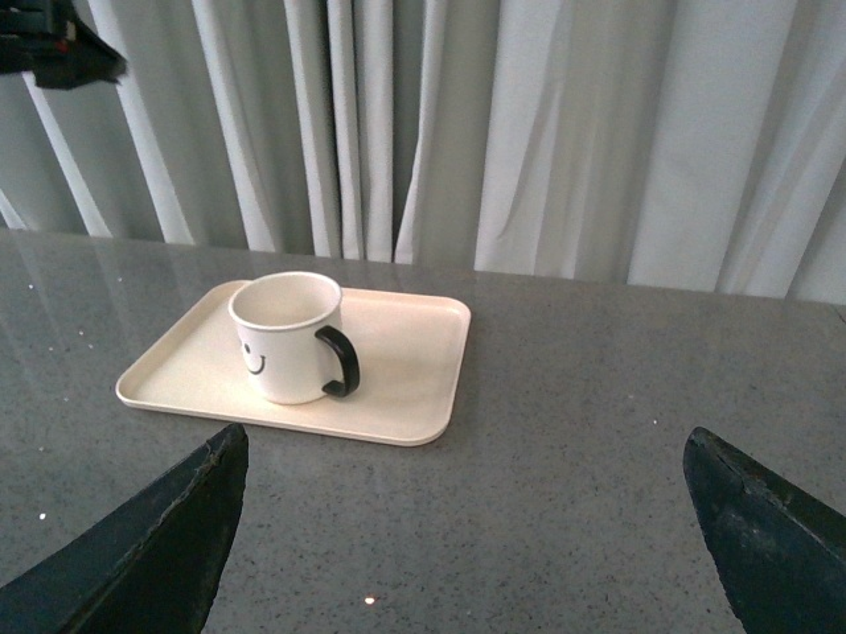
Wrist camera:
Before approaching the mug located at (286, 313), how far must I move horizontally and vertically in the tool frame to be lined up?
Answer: 13.9 cm to the left, 17.1 cm down
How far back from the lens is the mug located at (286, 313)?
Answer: 49.7 cm
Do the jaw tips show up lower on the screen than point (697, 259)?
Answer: yes
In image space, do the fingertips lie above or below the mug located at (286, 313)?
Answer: below
